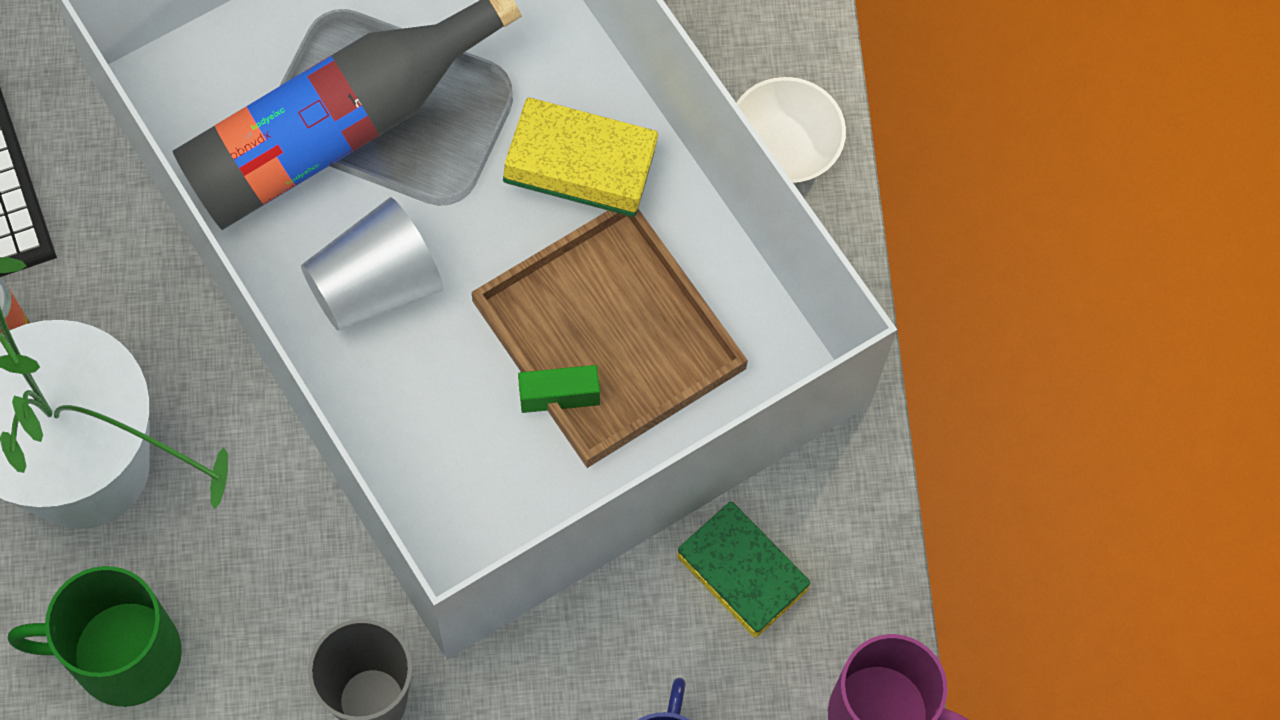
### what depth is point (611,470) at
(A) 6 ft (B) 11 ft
(A) 6 ft

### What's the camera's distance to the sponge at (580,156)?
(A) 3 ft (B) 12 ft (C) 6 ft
(C) 6 ft

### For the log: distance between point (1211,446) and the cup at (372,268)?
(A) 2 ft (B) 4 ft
(B) 4 ft

